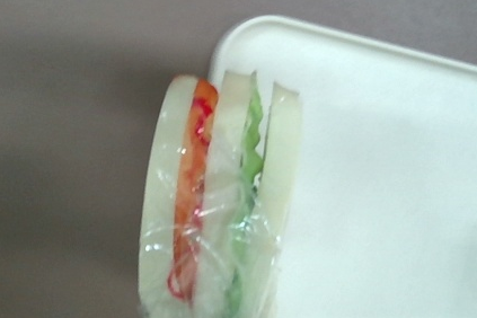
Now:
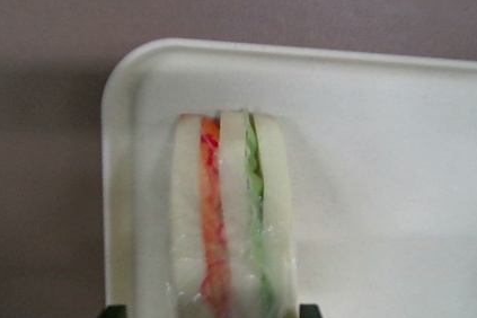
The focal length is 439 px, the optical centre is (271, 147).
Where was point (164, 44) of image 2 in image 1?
[268, 19]
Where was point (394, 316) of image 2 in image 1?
[397, 256]
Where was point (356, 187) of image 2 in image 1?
[388, 151]
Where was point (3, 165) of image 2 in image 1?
[129, 88]
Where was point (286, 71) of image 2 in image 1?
[353, 54]
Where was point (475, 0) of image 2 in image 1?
out of view
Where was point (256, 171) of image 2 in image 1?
moved
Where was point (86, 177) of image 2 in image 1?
hidden
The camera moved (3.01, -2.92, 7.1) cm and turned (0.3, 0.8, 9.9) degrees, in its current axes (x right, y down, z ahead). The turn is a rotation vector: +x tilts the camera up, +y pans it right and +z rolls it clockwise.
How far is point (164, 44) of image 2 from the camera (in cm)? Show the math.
Same point in image 1: (268, 19)
Lens distortion: small
Corrected for the turn = (268, 19) rotated by (-0.3, -0.8, -9.9) degrees = (240, 24)
Shift in x = 240 - 164 = 76 px
Pixels from centre = 240 - 271 = -31 px
Depth = (focal length * move right - pixels from centre * move ahead) / shift = (439 * 3.01 - (-31) * 7.1) / 76 = (1321.39 - (-220.1)) / 76 = 1541.49 / 76 = 20.3 cm
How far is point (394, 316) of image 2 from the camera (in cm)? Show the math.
Same point in image 1: (397, 256)
Lens distortion: small
Corrected for the turn = (397, 256) rotated by (-0.3, -0.8, -9.9) degrees = (408, 235)
Shift in y = 235 - 316 = -81 px
Pixels from centre = 235 - 147 = 88 px
Depth = (focal length * move down - pixels from centre * move ahead) / shift = (439 * (-2.92) - 88 * 7.1) / (-81) = (-1281.88 - 624.8) / (-81) = -1906.68 / (-81) = 23.5 cm
